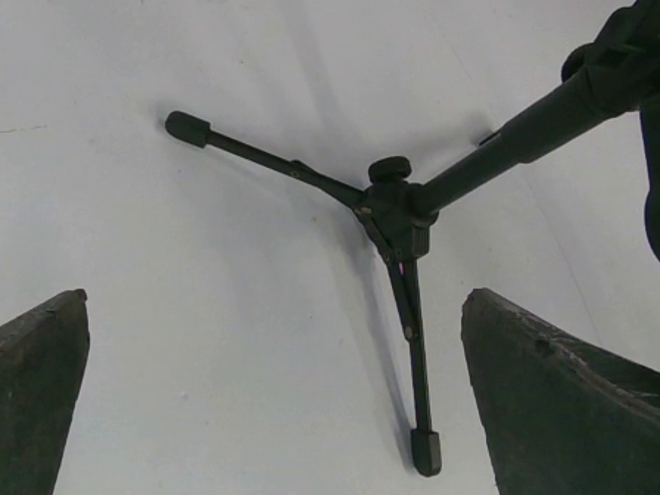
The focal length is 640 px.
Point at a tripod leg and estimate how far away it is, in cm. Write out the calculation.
Location: (187, 128)
Opposite edges: (166, 120), (363, 198)
Span in the image = sqrt((363 - 166)**2 + (198 - 120)**2) = 212 px
Real span ~ 10.5 cm
Distance from the camera = focal length * real span / span in the image = 640 * 10.5 / 212 = 31.7 cm
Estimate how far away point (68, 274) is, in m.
0.279
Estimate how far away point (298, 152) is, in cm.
34.5
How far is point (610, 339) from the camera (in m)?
0.385
